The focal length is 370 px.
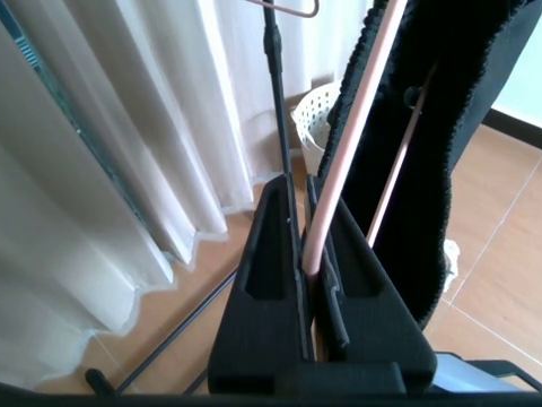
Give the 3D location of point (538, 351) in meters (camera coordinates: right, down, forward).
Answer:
(0.781, 0.432, 1.063)

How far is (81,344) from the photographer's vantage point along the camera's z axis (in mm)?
1211

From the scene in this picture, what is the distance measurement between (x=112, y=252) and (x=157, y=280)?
219mm

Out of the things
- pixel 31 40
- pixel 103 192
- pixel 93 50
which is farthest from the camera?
pixel 103 192

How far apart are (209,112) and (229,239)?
53.1 centimetres

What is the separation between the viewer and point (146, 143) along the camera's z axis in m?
0.978

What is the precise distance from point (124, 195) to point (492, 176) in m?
1.339

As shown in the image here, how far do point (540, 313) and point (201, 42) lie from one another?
49.29 inches

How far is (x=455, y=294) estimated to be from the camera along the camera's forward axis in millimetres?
1183

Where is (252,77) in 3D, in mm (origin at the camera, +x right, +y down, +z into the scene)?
(-57, -386, 1128)

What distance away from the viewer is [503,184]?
140.5cm

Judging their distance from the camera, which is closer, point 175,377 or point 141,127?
point 141,127

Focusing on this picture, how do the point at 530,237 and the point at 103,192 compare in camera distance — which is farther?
the point at 530,237

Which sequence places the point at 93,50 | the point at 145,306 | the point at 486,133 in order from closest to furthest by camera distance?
1. the point at 93,50
2. the point at 145,306
3. the point at 486,133

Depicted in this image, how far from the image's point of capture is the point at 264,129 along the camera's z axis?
1315 millimetres

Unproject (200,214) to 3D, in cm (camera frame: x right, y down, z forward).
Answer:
(-24.5, 3.7, 128.1)

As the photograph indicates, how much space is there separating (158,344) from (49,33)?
0.939m

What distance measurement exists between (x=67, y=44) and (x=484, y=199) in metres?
1.403

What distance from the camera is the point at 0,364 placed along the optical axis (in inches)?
39.44

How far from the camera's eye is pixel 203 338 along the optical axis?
1.186 meters

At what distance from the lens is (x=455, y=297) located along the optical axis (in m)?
1.178

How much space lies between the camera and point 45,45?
0.648 m

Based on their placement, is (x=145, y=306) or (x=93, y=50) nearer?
(x=93, y=50)
